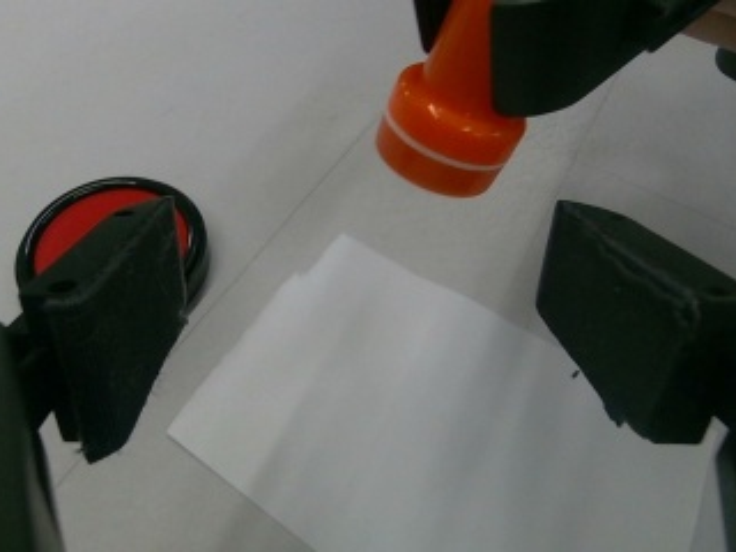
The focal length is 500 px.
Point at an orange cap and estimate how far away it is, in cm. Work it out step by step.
Position in the image: (445, 139)
Edges: (412, 65), (521, 137)
Size in the image = sqrt((521 - 412)^2 + (137 - 65)^2) = 131 px
Physical size ≈ 2.4 cm
Depth = focal length * physical size / size in the image = 500 * 2.4 / 131 = 9.2 cm
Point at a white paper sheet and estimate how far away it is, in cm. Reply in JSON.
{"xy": [399, 419], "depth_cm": 16.8}
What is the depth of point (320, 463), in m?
0.159
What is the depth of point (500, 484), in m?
0.158
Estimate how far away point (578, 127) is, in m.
0.251
